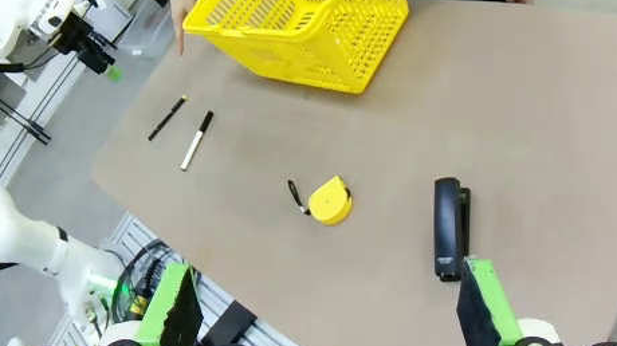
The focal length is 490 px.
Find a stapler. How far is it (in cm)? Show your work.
Location: (450, 227)
Endpoints: (452, 177), (452, 280)
Apparent size = 280 - 177 = 103 px
Physical size ~ 12.0 cm
Distance = focal length * physical size / apparent size = 490 * 12.0 / 103 = 57.1 cm
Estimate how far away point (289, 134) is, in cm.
83.0
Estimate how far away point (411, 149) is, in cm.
67.5
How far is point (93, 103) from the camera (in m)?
3.71
